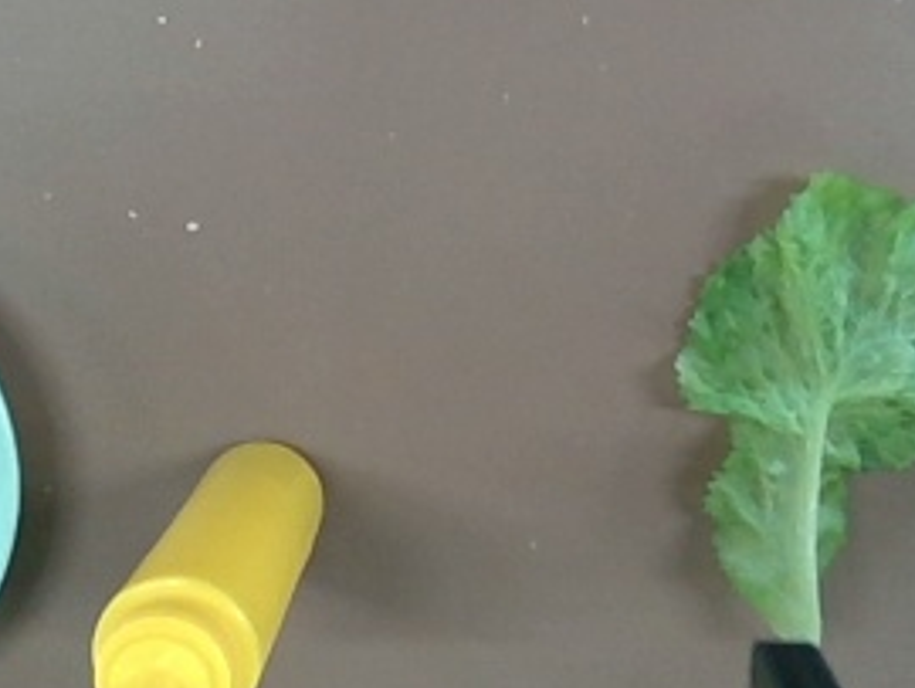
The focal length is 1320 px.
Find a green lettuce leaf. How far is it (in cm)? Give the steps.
Location: (855, 337)
Edges: (699, 295), (913, 461)
Span in pixels = sqrt((913 - 699)^2 + (461 - 295)^2) = 271 px
Physical span: about 10.1 cm
Depth = focal length * physical span / span in pixels = 1320 * 10.1 / 271 = 49.2 cm
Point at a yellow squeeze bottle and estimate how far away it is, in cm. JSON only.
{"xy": [188, 635], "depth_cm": 35.5}
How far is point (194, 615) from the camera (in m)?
0.36
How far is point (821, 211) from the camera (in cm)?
47.2
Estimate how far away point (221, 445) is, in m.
0.50
